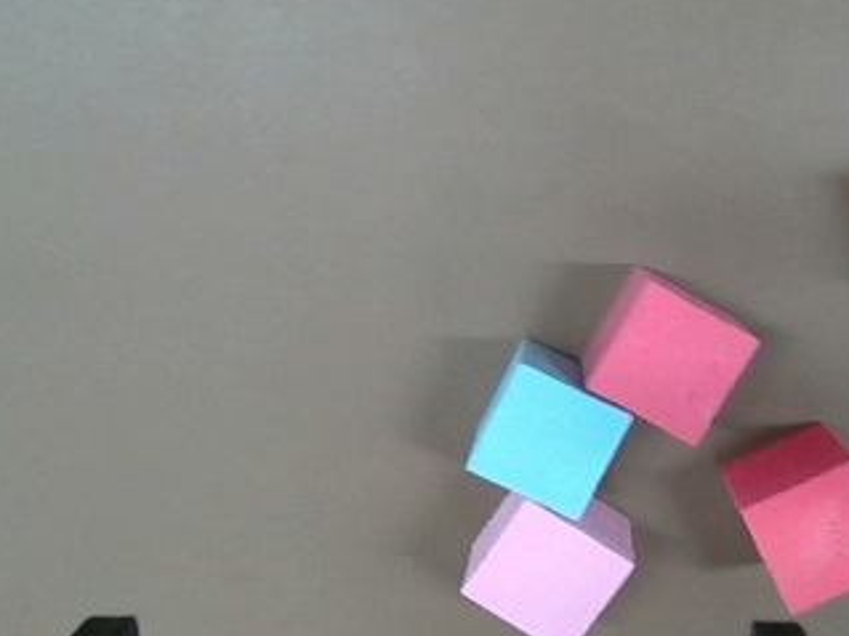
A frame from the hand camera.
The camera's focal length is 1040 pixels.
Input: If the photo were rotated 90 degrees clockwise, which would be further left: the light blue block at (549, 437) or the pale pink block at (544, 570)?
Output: the pale pink block
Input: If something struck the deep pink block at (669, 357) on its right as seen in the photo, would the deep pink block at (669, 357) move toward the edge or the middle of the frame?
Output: the middle
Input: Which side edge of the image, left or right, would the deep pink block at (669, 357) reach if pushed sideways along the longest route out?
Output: left
